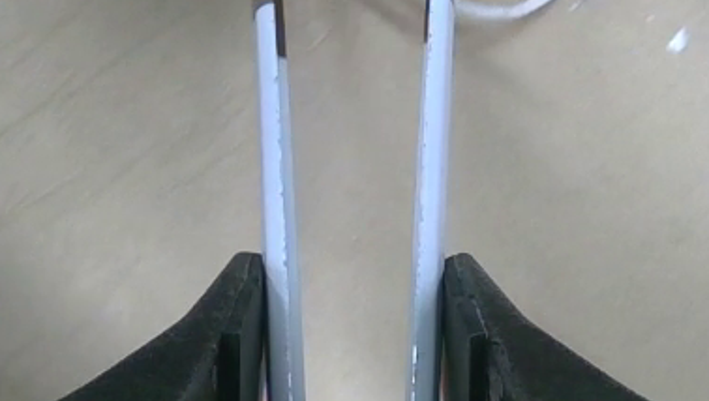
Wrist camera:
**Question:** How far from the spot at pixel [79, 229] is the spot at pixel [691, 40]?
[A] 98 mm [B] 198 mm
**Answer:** B

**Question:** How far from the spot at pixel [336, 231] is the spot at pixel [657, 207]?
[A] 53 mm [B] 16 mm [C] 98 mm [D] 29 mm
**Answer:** C

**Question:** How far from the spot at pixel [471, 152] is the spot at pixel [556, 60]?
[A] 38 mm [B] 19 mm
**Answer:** A

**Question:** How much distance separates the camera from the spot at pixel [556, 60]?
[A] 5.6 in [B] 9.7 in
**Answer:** B

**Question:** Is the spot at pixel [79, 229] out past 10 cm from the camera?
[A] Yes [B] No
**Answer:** A

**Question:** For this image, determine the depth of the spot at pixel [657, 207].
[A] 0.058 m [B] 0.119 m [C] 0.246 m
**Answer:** C

